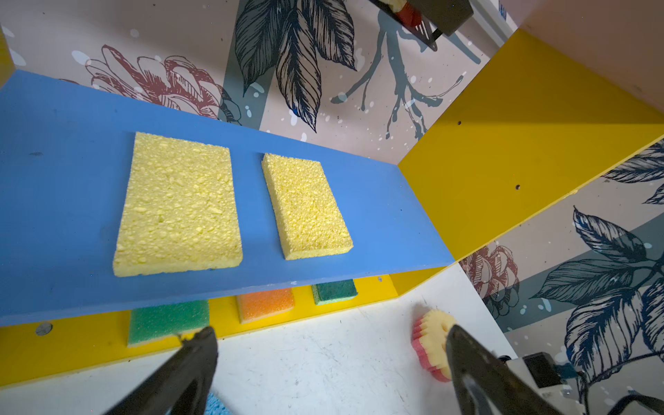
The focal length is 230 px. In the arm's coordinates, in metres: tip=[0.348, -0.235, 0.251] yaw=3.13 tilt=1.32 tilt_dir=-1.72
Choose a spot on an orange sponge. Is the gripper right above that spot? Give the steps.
Orange sponge: pixel (266, 303)
Spot straight below the gripper: (257, 387)
Gap right in the picture: about 0.022 m
Gap up in the picture: about 0.101 m
Picture right, in the arm's axes = (cos(yaw), sin(yaw)) = (cos(3.13), sin(3.13)) = (-1.000, 0.012)
Picture up, in the arm's axes = (-sin(yaw), cos(yaw)) = (-0.012, -1.000)
Move = gap right * picture right + gap up * picture up = 0.022 * (-1.000, 0.012) + 0.101 * (-0.012, -1.000) = (-0.023, -0.101) m
New position = tip + move = (0.348, -0.235) + (-0.023, -0.101) = (0.325, -0.336) m
Distance to move = sqrt((-0.023)^2 + (-0.101)^2) = 0.104 m
Lined up (within 0.02 m)? 0.104 >= 0.02, so no
